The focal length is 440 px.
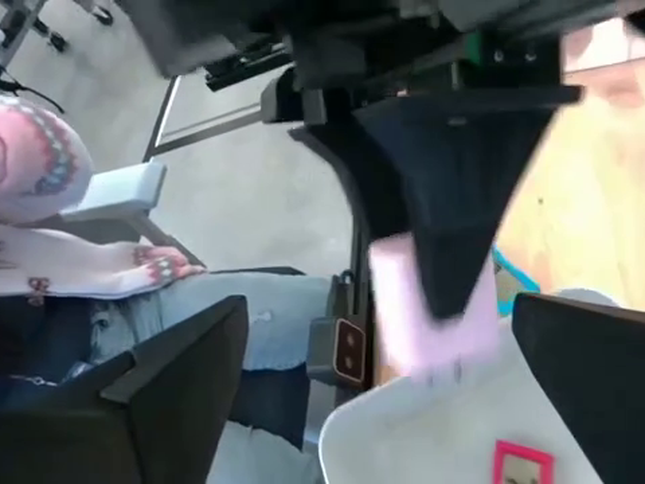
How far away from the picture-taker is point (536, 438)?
284mm

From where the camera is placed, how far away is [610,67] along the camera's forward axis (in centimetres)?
37.8

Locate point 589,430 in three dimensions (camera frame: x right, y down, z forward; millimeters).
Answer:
(50, 35, 78)

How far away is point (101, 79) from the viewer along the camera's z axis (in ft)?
10.665

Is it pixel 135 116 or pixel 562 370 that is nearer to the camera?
pixel 562 370

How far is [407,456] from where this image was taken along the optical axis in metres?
0.320

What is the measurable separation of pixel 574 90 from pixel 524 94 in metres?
0.018

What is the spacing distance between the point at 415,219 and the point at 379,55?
53 millimetres

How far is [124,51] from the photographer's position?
129.94 inches

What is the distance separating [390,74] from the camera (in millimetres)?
142

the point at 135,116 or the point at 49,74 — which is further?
the point at 49,74

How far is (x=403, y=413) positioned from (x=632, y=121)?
301mm

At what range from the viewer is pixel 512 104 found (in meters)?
0.111

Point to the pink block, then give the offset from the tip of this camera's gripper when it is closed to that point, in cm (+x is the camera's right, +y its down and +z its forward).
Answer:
(436, 348), offset (2.5, 2.1, 4.8)

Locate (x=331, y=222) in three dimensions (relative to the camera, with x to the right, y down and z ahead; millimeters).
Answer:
(32, -67, 1503)

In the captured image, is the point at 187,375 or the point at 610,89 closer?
the point at 187,375

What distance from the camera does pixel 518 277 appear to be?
0.325 metres

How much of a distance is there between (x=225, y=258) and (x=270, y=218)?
23.4 centimetres
